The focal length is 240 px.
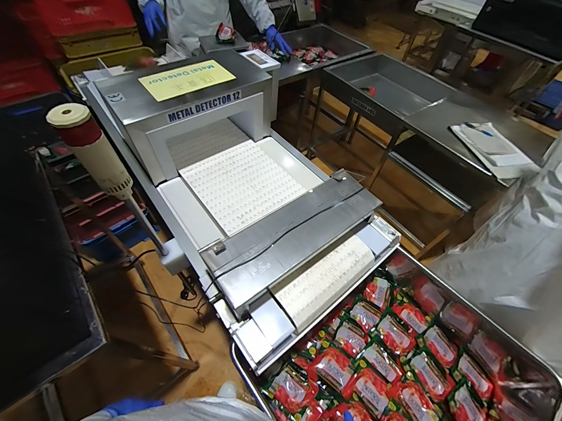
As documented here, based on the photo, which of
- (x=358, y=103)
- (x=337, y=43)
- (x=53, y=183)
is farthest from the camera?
(x=337, y=43)

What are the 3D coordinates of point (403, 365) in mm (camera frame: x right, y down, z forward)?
(412, 520, 817)

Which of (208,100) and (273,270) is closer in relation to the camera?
(273,270)

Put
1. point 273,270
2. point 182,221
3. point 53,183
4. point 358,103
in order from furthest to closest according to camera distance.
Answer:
point 358,103
point 53,183
point 182,221
point 273,270

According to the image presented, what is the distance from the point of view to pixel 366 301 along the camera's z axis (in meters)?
0.943

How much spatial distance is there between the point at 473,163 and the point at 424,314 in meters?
0.676

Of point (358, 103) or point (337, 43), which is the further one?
point (337, 43)

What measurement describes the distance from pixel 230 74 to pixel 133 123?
1.144ft

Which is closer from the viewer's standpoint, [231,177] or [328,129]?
[231,177]

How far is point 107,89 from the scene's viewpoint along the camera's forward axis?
29.31 inches

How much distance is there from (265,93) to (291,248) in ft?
1.861

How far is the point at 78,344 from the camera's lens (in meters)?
0.474

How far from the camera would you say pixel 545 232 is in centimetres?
62.1

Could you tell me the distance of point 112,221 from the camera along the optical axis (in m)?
1.269

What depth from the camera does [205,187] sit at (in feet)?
2.639

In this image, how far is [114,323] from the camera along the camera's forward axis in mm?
1201

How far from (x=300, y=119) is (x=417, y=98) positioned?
0.860 meters

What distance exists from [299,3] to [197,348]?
2233 mm

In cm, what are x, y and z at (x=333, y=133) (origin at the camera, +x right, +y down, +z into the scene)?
(46.7, -68.4, 215.7)

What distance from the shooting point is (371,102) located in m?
1.364

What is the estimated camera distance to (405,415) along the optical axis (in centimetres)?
73.7

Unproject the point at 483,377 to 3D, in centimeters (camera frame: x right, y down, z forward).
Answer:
(69.8, 57.6, 83.7)

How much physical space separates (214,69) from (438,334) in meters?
1.224
